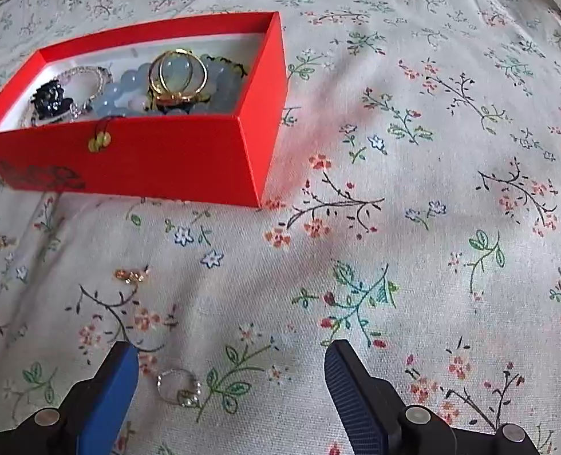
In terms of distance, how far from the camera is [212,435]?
0.367ft

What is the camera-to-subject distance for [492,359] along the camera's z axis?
12.4 cm

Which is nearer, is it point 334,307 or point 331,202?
point 334,307

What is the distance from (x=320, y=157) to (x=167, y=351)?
118mm

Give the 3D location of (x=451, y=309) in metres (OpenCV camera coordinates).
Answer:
(0.075, 0.033, 0.137)

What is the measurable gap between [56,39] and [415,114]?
409 millimetres

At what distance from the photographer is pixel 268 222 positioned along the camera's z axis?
6.30 inches

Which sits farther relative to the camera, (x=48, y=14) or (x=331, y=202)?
(x=48, y=14)

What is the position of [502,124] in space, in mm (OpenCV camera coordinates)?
(147, -69, 192)

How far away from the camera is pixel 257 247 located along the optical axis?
15.7 centimetres

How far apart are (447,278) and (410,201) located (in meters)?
0.043

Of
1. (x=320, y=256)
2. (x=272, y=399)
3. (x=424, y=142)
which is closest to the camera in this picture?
(x=272, y=399)

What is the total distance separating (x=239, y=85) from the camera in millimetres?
149

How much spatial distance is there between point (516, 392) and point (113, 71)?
0.272m

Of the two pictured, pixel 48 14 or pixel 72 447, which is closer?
pixel 72 447

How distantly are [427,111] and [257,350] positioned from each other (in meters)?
0.168

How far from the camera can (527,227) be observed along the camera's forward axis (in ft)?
0.494

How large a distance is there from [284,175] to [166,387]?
112mm

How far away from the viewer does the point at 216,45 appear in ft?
0.568

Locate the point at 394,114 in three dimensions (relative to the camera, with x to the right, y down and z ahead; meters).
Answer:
(0.068, -0.067, 0.193)

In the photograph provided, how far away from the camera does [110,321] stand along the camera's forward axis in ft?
0.456

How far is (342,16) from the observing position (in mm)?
260

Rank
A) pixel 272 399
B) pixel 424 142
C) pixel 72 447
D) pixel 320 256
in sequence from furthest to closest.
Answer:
1. pixel 424 142
2. pixel 320 256
3. pixel 272 399
4. pixel 72 447
